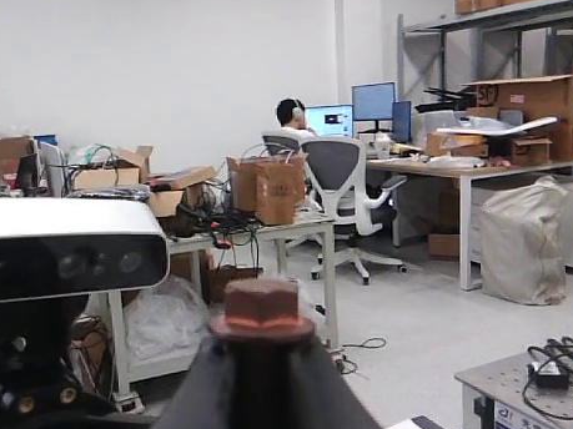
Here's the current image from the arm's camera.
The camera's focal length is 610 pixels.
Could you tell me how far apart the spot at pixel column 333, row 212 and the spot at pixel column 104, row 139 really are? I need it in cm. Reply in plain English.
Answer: Taking depth into account, the spot at pixel column 333, row 212 and the spot at pixel column 104, row 139 are 162.6 centimetres apart.
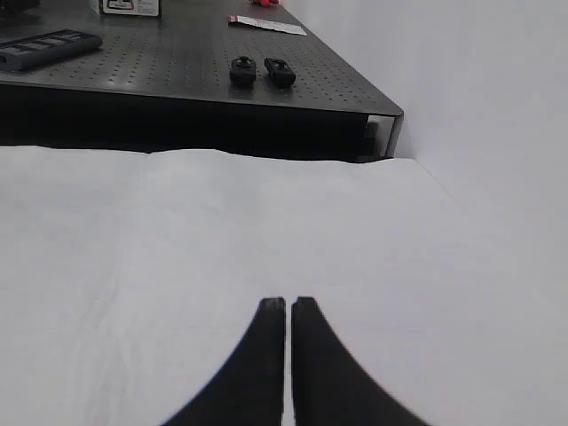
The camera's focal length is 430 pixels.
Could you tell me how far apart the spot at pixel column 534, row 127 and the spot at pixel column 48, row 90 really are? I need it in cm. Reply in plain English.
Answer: Taking depth into account, the spot at pixel column 534, row 127 and the spot at pixel column 48, row 90 are 57.4 centimetres apart.
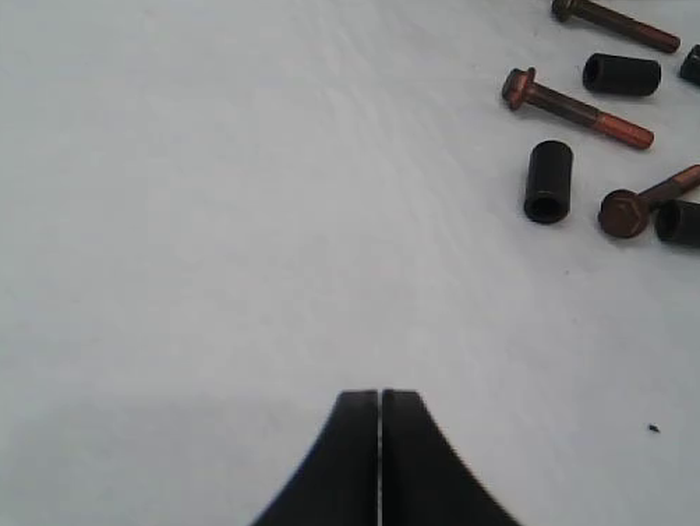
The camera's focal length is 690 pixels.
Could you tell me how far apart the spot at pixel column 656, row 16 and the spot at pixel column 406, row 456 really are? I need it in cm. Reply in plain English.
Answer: Taking depth into account, the spot at pixel column 656, row 16 and the spot at pixel column 406, row 456 are 40.2 centimetres apart.
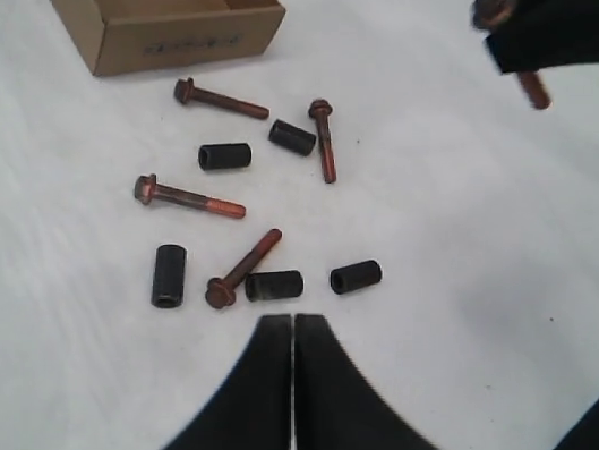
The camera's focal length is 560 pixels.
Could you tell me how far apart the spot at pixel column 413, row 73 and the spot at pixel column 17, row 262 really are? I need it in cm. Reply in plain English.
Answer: Taking depth into account, the spot at pixel column 413, row 73 and the spot at pixel column 17, row 262 are 40.0 centimetres apart.
